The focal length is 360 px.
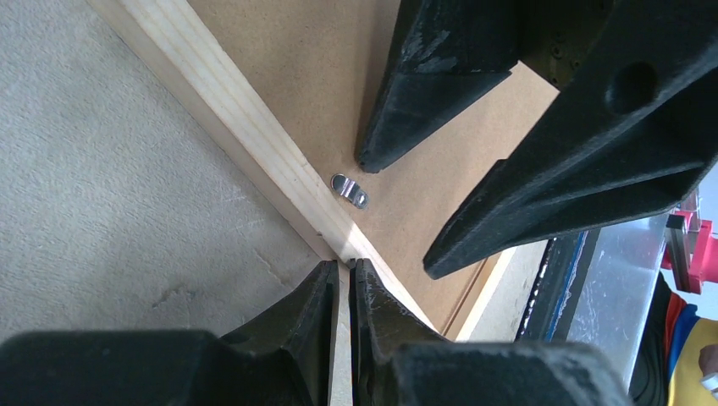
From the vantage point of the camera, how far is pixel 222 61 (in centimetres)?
10.2

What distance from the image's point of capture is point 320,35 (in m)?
0.136

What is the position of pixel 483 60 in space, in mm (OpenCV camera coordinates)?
(45, -55, 136)

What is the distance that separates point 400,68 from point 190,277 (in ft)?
0.333

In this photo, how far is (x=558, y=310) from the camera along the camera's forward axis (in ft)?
1.204

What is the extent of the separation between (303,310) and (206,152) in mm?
67

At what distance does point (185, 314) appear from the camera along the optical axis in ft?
0.411

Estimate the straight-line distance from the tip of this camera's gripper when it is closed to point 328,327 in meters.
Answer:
0.036

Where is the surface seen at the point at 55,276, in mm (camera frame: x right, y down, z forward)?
(-86, 19, 100)

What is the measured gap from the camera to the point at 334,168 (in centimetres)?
14.9

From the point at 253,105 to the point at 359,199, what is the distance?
6.4 cm

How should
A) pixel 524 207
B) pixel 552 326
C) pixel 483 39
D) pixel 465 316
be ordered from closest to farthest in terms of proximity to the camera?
pixel 524 207
pixel 483 39
pixel 465 316
pixel 552 326

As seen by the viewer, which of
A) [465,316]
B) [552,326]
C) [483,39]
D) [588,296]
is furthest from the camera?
[588,296]

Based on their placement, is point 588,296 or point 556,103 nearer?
point 556,103

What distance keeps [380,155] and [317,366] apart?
0.087 m

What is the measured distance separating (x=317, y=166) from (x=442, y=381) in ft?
0.394

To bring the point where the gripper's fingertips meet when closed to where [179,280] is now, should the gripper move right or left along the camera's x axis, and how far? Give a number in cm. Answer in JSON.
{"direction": "left", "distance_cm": 5.5}

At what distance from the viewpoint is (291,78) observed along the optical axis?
0.429ft

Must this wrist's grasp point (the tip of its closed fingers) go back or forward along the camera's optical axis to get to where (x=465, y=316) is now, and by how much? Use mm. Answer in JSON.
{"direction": "forward", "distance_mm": 72}

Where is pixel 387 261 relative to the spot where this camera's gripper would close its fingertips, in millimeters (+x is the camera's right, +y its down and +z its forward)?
(19, 2, 30)

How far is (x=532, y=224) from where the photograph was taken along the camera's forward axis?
0.386 feet

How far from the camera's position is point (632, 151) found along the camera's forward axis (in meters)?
0.095

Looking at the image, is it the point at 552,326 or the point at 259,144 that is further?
the point at 552,326

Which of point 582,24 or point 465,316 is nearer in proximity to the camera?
point 582,24

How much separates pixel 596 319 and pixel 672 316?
600mm

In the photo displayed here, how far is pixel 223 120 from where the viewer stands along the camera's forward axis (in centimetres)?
10.5

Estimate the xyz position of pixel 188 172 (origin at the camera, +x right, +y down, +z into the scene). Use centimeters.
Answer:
(-5.8, -1.1, 11.9)
